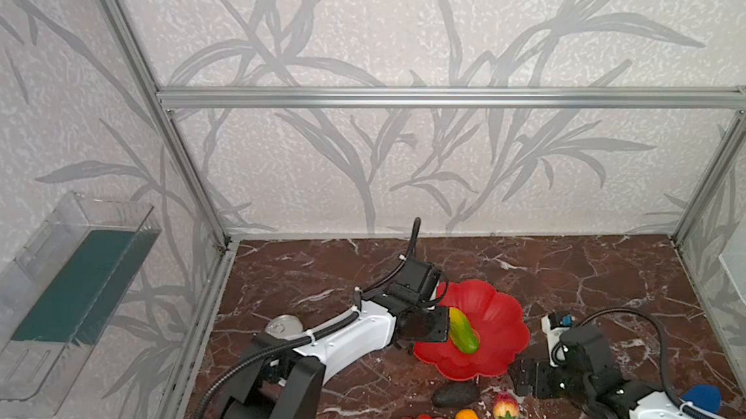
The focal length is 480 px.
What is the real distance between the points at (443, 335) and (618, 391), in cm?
31.5
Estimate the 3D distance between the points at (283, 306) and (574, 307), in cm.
66.8
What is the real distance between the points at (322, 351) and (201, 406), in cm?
13.5
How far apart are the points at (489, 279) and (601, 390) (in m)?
0.501
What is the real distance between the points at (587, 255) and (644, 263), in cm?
13.7
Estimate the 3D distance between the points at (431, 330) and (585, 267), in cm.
50.5
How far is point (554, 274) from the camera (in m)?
1.171
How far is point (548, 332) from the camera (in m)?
0.831
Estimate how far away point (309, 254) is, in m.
1.208
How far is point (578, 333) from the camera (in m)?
0.719
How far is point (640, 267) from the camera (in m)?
1.185
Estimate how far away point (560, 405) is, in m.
0.950
